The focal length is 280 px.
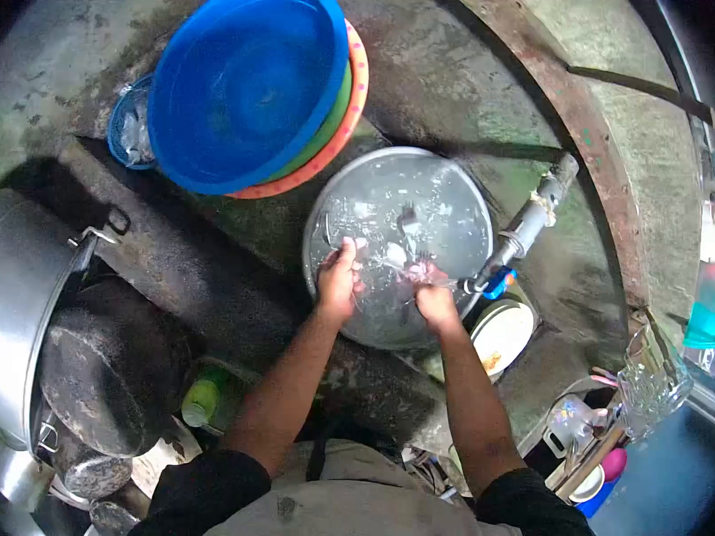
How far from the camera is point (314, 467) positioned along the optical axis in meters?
0.308

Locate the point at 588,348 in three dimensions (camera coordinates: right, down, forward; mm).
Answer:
(744, 240, 617)

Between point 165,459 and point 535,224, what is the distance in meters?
0.708

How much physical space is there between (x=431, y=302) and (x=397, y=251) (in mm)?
113

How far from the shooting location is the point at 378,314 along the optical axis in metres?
0.499

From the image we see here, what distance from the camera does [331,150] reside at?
1.054ft

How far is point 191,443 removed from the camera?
419 mm

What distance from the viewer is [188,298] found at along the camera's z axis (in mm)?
370

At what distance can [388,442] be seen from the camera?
51.8 centimetres

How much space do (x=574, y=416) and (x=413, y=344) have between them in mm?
622

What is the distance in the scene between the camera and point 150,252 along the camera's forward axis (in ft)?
1.112

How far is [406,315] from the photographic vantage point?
1.729ft

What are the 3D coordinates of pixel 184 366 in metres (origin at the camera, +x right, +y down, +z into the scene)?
(-0.293, 0.164, 0.376)

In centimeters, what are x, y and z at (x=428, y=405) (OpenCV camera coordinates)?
(16.6, 31.4, 56.1)

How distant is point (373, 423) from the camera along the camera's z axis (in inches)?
19.72

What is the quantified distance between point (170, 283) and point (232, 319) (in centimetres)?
11.8
